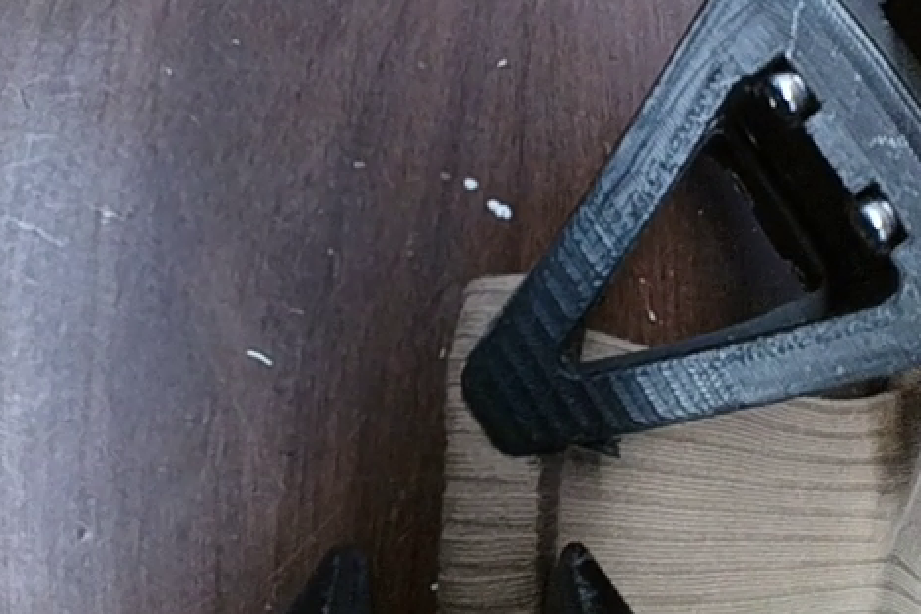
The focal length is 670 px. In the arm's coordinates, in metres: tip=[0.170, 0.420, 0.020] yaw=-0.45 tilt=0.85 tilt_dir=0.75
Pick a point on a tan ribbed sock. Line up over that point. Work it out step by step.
Tan ribbed sock: pixel (783, 541)
Where the gripper would land: (435, 567)
Error right in the image ≈ 0.076 m
Error up in the image ≈ -0.006 m (measured in the arm's xy plane; from this camera angle, the point appears above the landing spot)
Image right, in the arm's axes = (cos(yaw), sin(yaw)) = (cos(-0.45), sin(-0.45)) = (0.900, -0.435)
Image up, in the arm's axes = (-sin(yaw), cos(yaw)) = (0.435, 0.900)
Move = error right × image right + error up × image up = 0.076 × (0.900, -0.435) + (-0.006) × (0.435, 0.900) = (0.066, -0.038) m
New position = tip + move = (0.170, 0.420) + (0.066, -0.038) = (0.236, 0.382) m
Distance to move = √(0.066² + (-0.038)²) = 0.076 m
Lined up before the move (within 0.02 m)? 0.076 ≥ 0.02, so no
